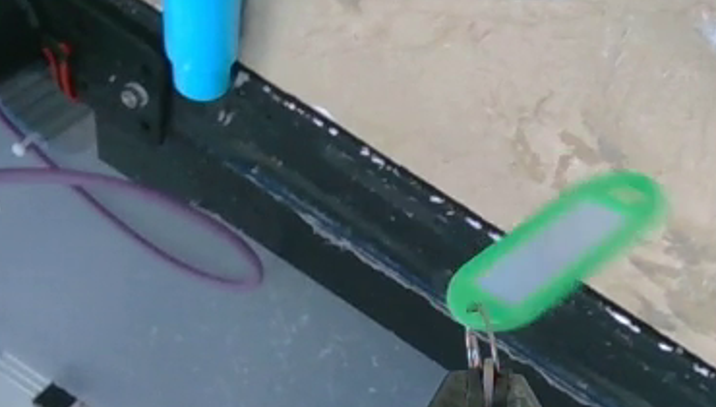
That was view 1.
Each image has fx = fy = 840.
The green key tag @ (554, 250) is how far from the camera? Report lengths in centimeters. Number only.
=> 14.4
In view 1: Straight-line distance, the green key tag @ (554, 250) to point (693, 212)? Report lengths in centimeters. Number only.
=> 20.1
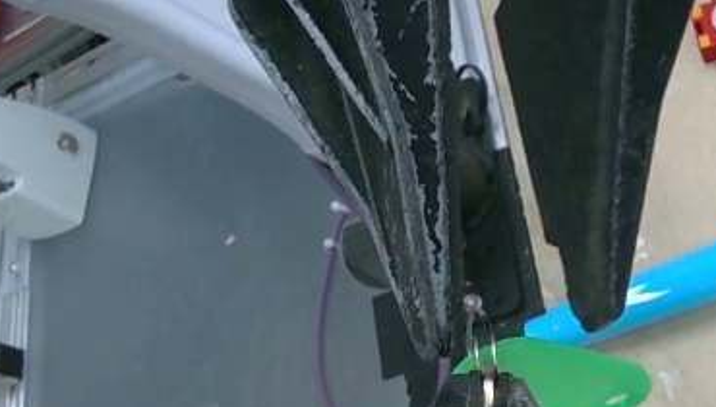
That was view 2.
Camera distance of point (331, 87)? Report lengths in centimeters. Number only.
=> 15.4
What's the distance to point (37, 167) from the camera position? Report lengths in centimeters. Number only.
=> 83.7
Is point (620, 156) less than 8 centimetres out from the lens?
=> No
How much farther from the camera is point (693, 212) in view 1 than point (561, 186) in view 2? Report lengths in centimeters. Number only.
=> 17.5
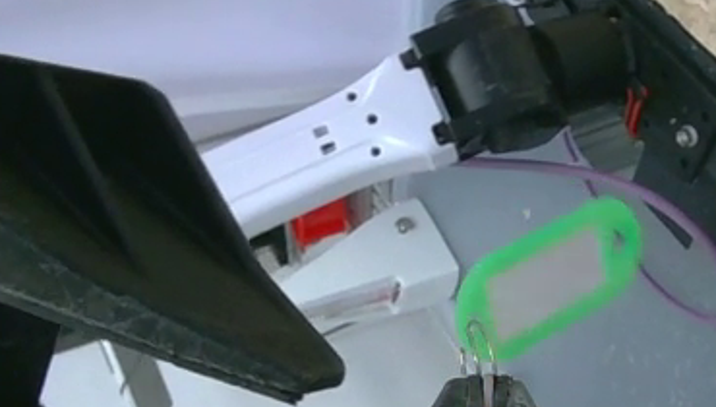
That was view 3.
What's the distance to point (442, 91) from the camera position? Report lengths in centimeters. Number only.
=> 49.2
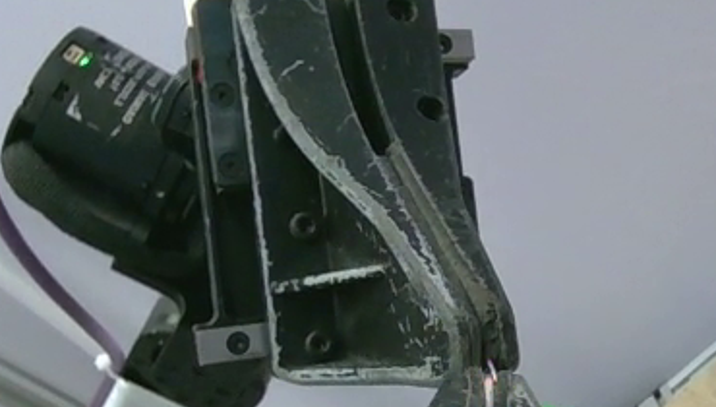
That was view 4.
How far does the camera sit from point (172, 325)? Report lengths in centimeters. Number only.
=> 34.5
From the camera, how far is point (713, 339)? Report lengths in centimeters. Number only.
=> 81.8
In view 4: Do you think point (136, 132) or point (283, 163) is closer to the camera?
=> point (283, 163)
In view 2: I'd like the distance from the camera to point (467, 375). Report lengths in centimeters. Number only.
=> 13.8
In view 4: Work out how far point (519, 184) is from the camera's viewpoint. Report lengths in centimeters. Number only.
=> 75.2
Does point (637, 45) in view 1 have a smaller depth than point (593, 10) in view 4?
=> Yes
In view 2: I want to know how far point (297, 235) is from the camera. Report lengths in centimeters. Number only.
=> 70.2
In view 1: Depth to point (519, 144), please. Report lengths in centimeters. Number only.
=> 35.1
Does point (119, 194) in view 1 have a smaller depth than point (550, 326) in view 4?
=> Yes
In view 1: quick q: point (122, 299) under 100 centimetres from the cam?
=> Yes
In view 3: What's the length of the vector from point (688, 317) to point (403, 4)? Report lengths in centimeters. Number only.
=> 44.6
